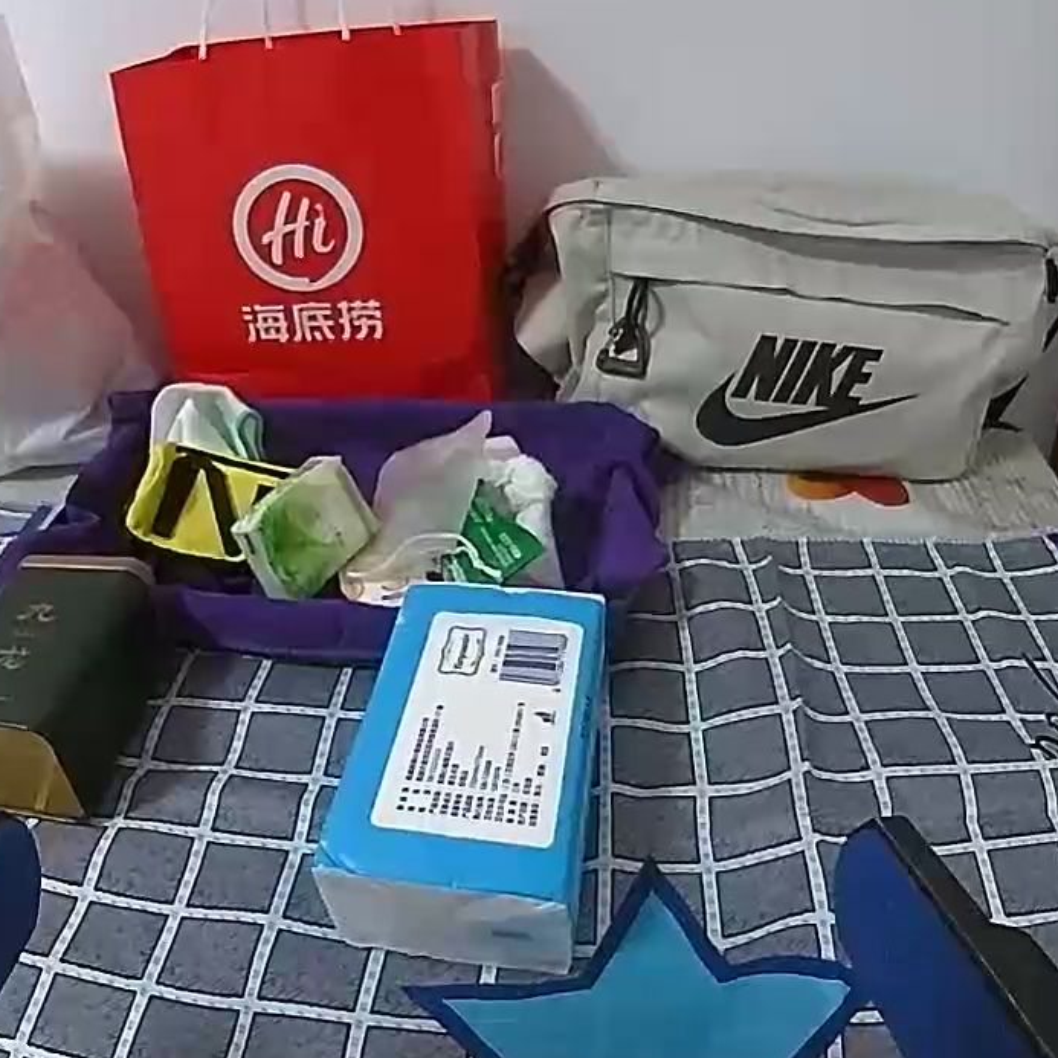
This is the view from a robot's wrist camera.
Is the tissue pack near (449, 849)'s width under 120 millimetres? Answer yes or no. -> yes
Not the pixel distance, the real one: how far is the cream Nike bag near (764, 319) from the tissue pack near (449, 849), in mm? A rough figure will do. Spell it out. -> three hundred eighty-one millimetres
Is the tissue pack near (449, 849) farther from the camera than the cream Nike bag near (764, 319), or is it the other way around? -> the cream Nike bag
